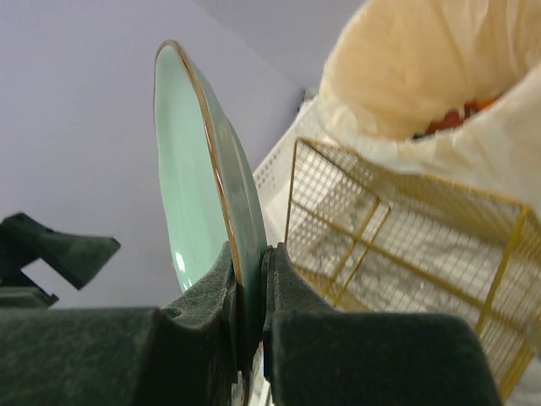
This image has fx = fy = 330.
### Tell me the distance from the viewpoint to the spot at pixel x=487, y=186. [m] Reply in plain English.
From where the picture was taken, the spot at pixel x=487, y=186 is about 0.271 metres away.

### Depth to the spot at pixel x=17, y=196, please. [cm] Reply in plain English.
The spot at pixel x=17, y=196 appears at a camera distance of 60.3 centimetres.

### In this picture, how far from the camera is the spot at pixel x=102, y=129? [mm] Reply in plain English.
The spot at pixel x=102, y=129 has a depth from the camera of 656 millimetres.

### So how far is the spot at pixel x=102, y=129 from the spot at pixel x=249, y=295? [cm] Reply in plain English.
Taking depth into account, the spot at pixel x=102, y=129 and the spot at pixel x=249, y=295 are 66.7 centimetres apart.

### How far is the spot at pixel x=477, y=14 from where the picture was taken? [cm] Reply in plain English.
Relative to the camera, the spot at pixel x=477, y=14 sits at a depth of 36.8 centimetres.

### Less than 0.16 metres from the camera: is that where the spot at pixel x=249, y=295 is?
Yes.

